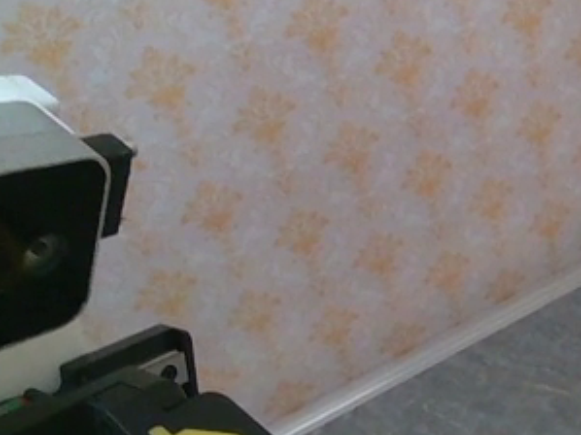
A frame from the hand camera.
- Camera distance of pixel (280, 369)? No need to be exact.
- Approx. 81 cm
- Let me check the distance from pixel (379, 344) to pixel (214, 206). No need to be exact.
- Approx. 26 cm
- Estimate the distance from the camera to pixel (545, 290). No need to be exact.
- Approx. 81 cm
- How much farther away does pixel (444, 28) sit than pixel (34, 142)? No need to be exact.
- Approx. 58 cm
- Which lies at the greater depth: pixel (379, 344) or pixel (105, 278)?
- Pixel (379, 344)
- I need to know: is pixel (214, 206) over 170 cm from the camera? Yes or no?
- No
